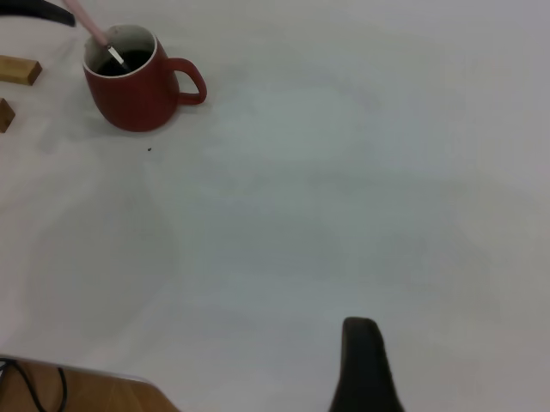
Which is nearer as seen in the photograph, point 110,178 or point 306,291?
point 306,291

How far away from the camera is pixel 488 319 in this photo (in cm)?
48.2

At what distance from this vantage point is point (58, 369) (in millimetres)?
481

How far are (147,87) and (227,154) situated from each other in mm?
111

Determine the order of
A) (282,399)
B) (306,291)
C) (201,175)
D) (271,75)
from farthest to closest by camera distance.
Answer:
1. (271,75)
2. (201,175)
3. (306,291)
4. (282,399)

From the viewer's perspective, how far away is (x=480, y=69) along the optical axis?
637 mm

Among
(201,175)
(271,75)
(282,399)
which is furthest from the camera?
(271,75)

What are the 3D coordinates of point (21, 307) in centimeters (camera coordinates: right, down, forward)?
(-23.8, 9.3, 50.4)

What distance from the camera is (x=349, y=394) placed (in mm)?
93

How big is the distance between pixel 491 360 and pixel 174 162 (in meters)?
0.374

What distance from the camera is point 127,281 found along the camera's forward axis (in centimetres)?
51.2

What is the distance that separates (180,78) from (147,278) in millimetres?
262

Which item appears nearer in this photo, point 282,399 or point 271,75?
point 282,399

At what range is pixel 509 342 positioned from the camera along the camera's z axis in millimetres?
470

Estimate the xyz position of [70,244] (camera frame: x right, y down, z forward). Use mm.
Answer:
(-203, 34, 536)

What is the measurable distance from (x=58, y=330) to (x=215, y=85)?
330 millimetres

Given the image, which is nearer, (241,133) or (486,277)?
(486,277)

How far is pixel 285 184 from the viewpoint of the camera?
563mm

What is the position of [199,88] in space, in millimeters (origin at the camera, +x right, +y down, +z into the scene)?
(-79, -137, 590)

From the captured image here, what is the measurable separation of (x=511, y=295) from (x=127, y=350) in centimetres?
35.8

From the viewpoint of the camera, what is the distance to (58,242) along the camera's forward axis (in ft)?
1.763

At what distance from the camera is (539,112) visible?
23.67 inches
